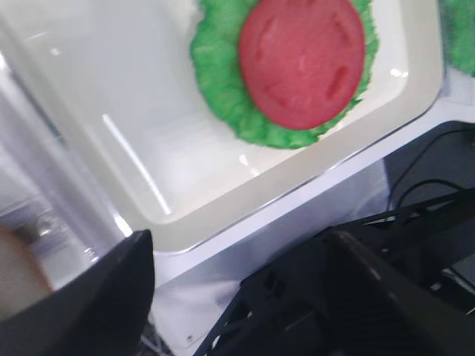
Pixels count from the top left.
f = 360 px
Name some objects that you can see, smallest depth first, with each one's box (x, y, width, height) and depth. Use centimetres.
- brown bun: [0, 225, 52, 95], 18.6 cm
- green lettuce leaf: [191, 0, 188, 149], 19.7 cm
- red tomato slice: [239, 0, 126, 130], 20.0 cm
- white plastic tray: [0, 0, 442, 251], 20.2 cm

